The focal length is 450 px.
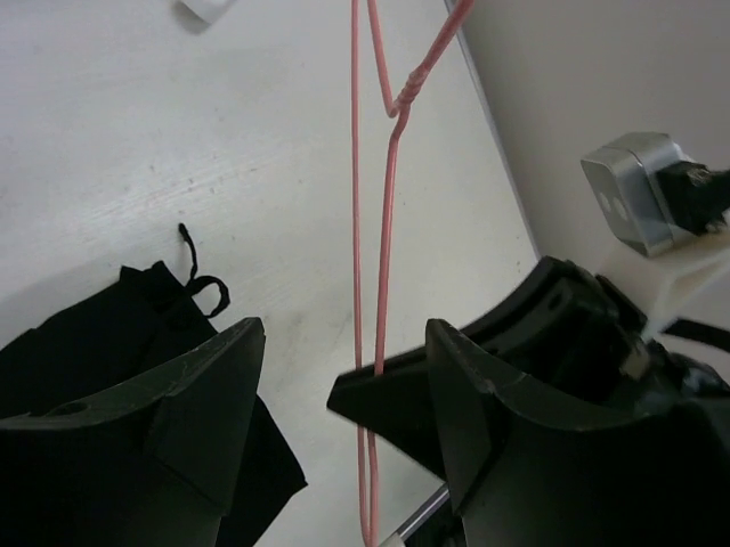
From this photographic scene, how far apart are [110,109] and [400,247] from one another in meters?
0.29

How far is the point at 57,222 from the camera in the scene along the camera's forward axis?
0.33 metres

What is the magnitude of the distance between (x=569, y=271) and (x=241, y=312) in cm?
28.5

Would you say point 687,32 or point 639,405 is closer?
point 639,405

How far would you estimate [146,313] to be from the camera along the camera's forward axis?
0.32 metres

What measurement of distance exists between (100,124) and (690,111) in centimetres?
55.1

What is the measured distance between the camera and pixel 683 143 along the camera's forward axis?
46.9 centimetres

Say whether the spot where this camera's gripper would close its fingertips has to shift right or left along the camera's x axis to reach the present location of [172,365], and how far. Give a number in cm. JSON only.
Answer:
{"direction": "left", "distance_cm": 3.8}

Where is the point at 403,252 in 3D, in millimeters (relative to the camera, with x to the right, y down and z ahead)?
(38, -30, 489)

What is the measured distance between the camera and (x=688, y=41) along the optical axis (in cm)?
42.9

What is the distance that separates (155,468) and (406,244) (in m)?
0.43

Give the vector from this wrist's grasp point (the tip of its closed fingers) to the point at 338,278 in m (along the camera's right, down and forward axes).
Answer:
(-0.024, -0.017, 0.296)

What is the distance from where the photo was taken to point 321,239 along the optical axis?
43.7 centimetres

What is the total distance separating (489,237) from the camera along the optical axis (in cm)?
56.0

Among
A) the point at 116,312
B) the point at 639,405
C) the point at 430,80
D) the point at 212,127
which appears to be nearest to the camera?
the point at 639,405

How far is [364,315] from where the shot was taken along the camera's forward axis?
45.9 centimetres

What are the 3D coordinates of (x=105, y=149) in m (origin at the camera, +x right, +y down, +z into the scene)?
(-0.204, -0.101, 0.343)

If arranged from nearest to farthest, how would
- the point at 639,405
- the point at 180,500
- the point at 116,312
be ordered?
the point at 180,500, the point at 639,405, the point at 116,312

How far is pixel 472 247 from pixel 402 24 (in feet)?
0.89

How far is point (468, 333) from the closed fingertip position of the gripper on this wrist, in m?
0.08

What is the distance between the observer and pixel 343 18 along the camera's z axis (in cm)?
46.2

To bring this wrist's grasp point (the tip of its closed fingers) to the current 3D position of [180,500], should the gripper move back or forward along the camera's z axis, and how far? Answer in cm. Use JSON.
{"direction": "back", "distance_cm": 6.8}

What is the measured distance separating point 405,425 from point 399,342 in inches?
10.94

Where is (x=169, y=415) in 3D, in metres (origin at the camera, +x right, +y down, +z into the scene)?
(-0.034, 0.023, 0.076)

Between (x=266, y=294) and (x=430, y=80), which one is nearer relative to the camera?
(x=266, y=294)

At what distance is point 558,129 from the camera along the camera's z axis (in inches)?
22.27

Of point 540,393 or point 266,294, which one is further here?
point 266,294
